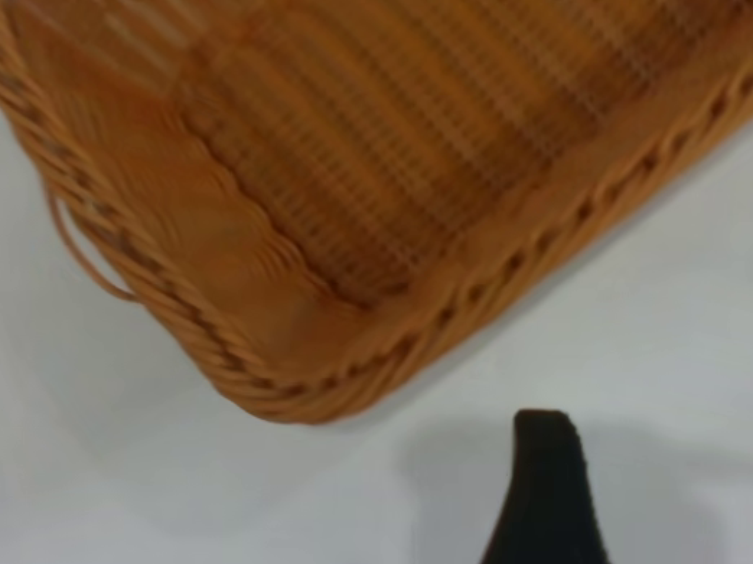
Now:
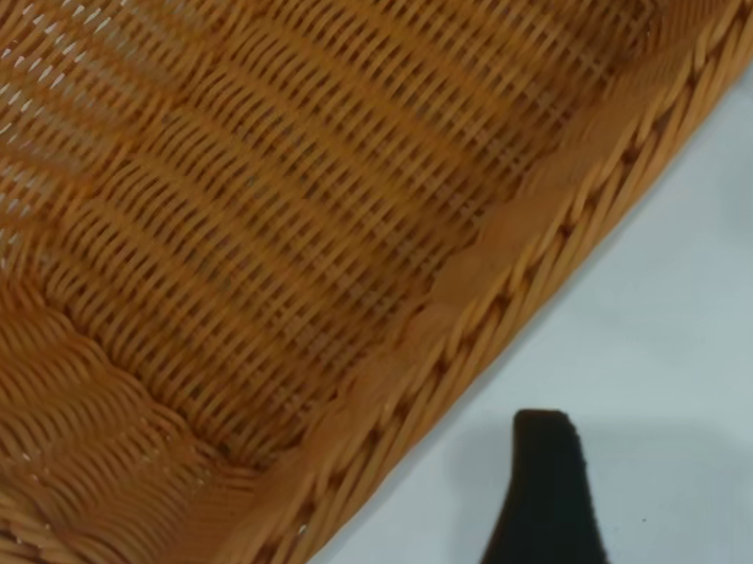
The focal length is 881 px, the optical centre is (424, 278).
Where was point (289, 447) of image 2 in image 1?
[395, 293]
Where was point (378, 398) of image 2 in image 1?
[517, 234]
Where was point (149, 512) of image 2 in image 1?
[276, 315]
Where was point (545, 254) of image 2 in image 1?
[693, 127]
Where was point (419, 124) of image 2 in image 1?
[560, 20]
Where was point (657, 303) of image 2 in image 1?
[752, 222]
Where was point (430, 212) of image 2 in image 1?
[558, 103]
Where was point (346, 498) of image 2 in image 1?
[481, 310]
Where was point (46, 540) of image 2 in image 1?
[206, 304]
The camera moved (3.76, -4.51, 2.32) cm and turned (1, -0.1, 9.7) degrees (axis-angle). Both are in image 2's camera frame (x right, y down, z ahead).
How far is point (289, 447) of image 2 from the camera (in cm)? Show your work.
Match in image 1: (395, 293)
Lens distortion: small
With the camera's turn undone = (395, 293) rotated by (-1, 0.1, -9.7) degrees = (401, 313)
Disparity in y = 313 - 447 = -134 px
Pixels from centre = 313 - 278 = 35 px
Depth = (focal length * move down - pixels from centre * move ahead) / disparity = (881 * (-4.51) - 35 * 2.32) / (-134) = (-3973.31 - 81.2) / (-134) = -4054.51 / (-134) = 30.3 cm
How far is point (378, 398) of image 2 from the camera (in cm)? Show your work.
Match in image 1: (517, 234)
Lens distortion: small
With the camera's turn undone = (517, 234) rotated by (-1, 0.1, -9.7) degrees = (511, 234)
Disparity in y = 234 - 398 = -164 px
Pixels from centre = 234 - 278 = -44 px
Depth = (focal length * move down - pixels from centre * move ahead) / disparity = (881 * (-4.51) - (-44) * 2.32) / (-164) = (-3973.31 - (-102.08)) / (-164) = -3871.23 / (-164) = 23.6 cm
